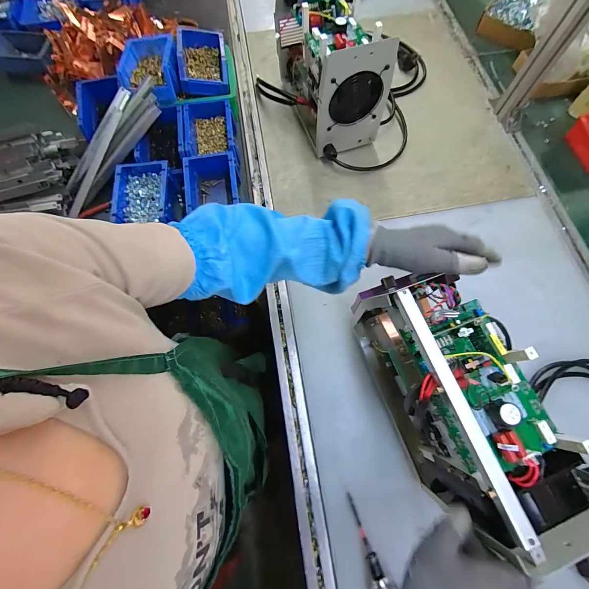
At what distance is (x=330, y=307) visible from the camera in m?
0.573

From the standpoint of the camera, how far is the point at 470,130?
68.9cm

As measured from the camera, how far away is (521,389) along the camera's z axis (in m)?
0.335

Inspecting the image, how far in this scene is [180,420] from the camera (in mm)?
239

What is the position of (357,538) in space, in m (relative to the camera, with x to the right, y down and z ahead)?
(0.099, 0.367, 0.457)

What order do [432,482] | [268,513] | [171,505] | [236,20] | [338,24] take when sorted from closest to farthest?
[171,505], [432,482], [338,24], [236,20], [268,513]

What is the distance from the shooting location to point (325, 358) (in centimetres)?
56.5

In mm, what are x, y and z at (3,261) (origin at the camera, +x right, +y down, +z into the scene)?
(-166, -20, 177)

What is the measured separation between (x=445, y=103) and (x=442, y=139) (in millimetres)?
123

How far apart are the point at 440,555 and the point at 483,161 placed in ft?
2.491

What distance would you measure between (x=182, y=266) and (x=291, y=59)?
29.44 inches

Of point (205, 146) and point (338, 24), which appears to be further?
point (205, 146)

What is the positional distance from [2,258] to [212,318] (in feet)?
2.485

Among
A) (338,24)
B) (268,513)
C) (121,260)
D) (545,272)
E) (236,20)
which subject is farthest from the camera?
(268,513)

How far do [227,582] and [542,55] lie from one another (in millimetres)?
1572

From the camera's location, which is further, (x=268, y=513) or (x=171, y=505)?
(x=268, y=513)

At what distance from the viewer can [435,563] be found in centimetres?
27.9

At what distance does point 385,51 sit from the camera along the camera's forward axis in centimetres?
47.0

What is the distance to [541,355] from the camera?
1.704 ft

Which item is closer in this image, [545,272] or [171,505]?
[171,505]

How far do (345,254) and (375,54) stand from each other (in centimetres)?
40.2

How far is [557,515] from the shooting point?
29.4 centimetres

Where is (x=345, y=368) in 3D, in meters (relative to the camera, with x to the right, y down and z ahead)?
(0.099, 0.136, 0.550)
